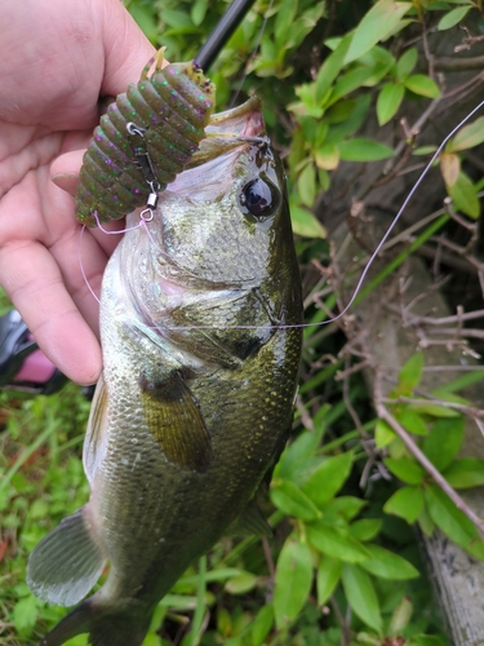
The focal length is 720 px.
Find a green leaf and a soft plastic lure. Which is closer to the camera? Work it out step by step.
Green leaf: pixel (292, 580), depth ≈ 38.9 cm
Soft plastic lure: pixel (143, 141), depth ≈ 30.5 cm
Comparison: 30.5 < 38.9
Closer: soft plastic lure
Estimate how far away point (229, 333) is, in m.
0.335
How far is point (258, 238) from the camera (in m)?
0.333
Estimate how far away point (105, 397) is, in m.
0.353
